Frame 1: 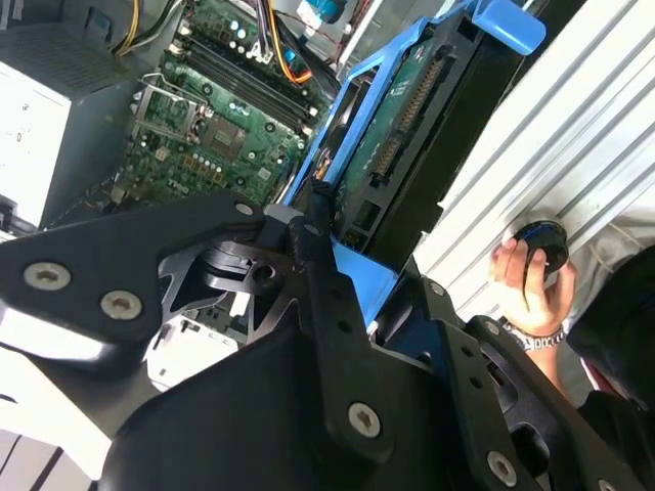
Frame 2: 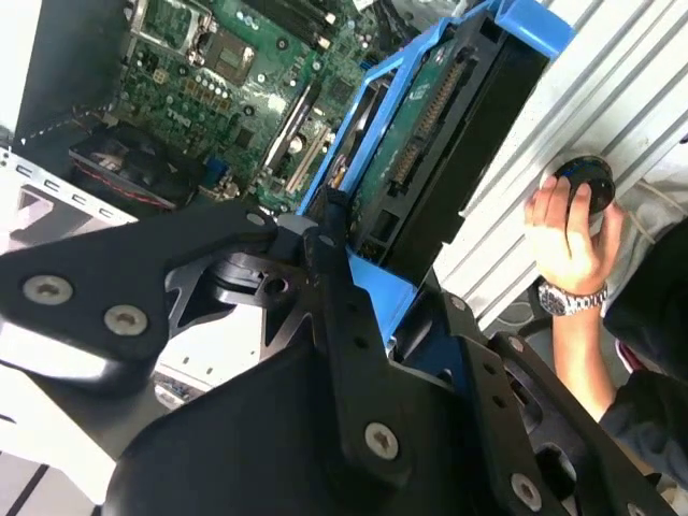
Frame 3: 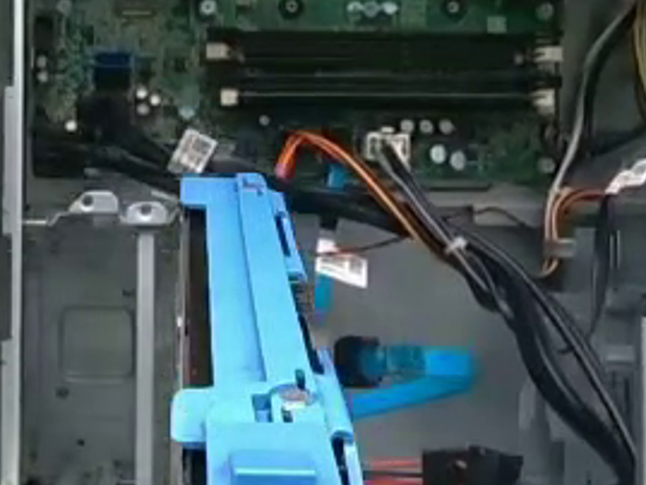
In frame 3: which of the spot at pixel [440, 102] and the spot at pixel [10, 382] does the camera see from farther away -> That would be the spot at pixel [440, 102].
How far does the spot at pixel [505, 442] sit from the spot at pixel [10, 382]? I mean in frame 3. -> approx 24.0cm
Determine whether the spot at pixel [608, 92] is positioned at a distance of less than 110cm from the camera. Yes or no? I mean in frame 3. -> Yes
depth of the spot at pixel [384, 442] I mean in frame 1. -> I'd estimate 6.2cm.
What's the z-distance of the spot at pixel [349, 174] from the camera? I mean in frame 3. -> Approximately 40.3cm.
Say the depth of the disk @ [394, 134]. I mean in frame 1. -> Maybe 12.3cm.
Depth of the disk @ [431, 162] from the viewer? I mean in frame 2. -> It's 12.1cm away.
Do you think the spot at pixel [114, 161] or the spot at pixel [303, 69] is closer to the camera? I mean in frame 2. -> the spot at pixel [114, 161]
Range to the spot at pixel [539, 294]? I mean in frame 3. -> Approximately 38.6cm.
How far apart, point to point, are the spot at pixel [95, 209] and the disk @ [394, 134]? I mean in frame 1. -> That's roughly 40.2cm.
